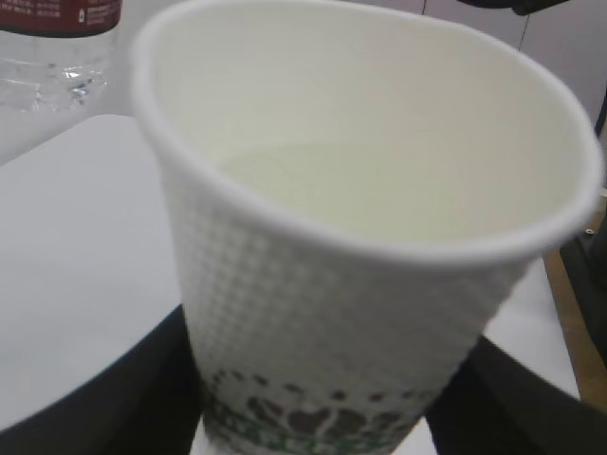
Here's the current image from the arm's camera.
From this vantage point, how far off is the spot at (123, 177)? I'd estimate 20.1 in.
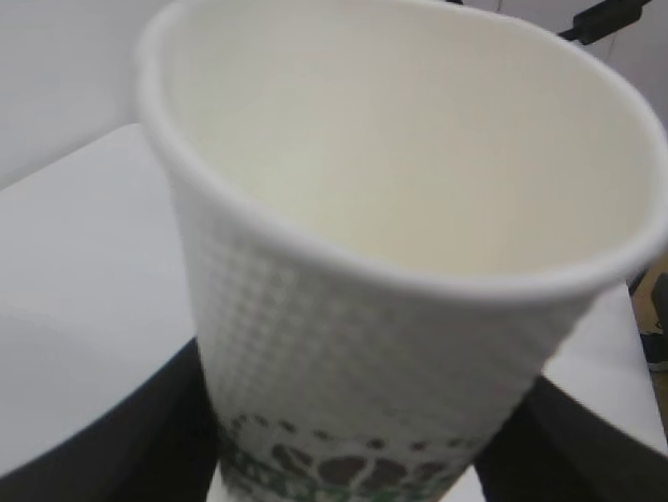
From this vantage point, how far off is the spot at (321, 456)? I'd estimate 3.1 in.
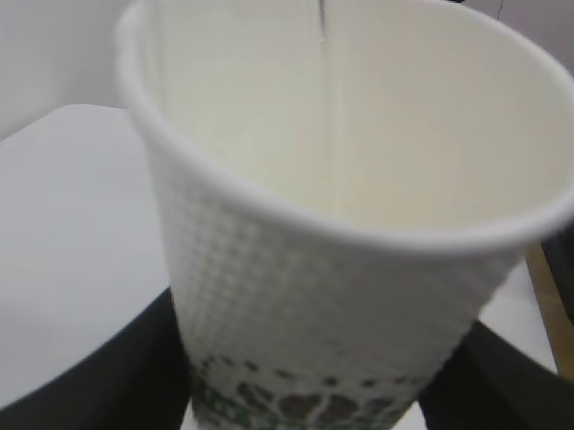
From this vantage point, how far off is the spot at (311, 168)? I'd estimate 5.0 in.
